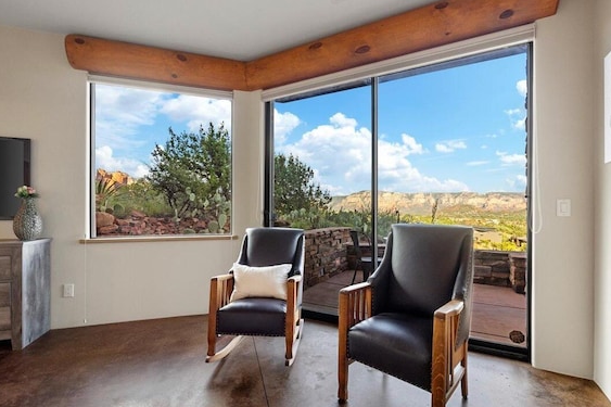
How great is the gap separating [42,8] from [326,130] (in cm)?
252

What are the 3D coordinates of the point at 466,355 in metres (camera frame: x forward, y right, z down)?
(1.83, 0.95, 0.90)

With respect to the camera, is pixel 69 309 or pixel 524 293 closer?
pixel 524 293

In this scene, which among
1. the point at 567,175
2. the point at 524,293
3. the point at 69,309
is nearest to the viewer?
the point at 567,175

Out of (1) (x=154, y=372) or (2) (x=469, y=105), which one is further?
(2) (x=469, y=105)

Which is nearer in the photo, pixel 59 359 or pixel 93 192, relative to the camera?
pixel 59 359

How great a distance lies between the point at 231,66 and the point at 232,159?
98 cm

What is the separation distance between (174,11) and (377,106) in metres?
1.87

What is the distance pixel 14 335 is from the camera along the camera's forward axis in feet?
8.53

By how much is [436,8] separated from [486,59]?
55cm

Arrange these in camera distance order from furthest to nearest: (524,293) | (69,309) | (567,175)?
1. (69,309)
2. (524,293)
3. (567,175)

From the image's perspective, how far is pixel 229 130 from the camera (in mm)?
3687

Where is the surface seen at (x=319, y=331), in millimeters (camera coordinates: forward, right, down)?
(2915, 134, 1173)

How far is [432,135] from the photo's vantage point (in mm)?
2912

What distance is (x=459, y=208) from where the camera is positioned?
272cm

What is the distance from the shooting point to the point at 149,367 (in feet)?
7.49

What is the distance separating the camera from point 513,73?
8.06ft

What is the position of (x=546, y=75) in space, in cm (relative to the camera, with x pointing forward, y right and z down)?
(215, 164, -87)

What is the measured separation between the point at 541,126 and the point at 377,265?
5.42 ft

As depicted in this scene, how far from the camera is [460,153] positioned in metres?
2.78

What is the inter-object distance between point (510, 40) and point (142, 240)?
3.61m

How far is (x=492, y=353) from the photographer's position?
92.9 inches

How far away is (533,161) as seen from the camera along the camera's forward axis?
2215 mm
